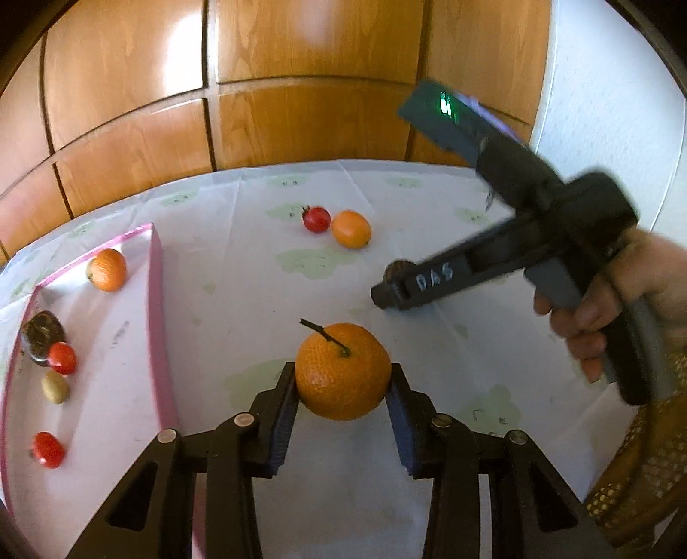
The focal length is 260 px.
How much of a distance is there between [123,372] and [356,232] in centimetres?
22.4

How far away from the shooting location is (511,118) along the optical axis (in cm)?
43.2

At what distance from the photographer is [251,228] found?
262 millimetres

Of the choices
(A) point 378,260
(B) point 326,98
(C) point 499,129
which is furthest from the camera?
(B) point 326,98

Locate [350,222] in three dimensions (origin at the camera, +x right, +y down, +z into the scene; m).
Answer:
(0.008, -0.071, 0.235)

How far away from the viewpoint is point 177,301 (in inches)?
7.30

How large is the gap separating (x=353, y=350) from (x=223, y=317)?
4.77 inches

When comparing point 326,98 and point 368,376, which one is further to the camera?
point 326,98

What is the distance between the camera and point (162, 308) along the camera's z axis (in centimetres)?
17.6

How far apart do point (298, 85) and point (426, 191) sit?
0.931ft

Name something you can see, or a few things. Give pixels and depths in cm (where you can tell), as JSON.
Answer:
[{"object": "brown fruit", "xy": [41, 335]}, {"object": "stemmed mandarin", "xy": [343, 372], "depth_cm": 9.5}, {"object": "pink-rimmed tray", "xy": [156, 301], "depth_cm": 16.4}]

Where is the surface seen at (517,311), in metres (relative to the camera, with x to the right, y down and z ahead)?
(0.163, 0.011, 0.206)

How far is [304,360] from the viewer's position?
0.102 meters

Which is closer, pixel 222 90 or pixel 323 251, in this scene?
pixel 323 251

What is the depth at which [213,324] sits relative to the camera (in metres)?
0.174

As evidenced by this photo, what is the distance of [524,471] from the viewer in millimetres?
47

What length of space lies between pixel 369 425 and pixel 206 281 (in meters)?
0.171

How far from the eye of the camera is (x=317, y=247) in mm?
245
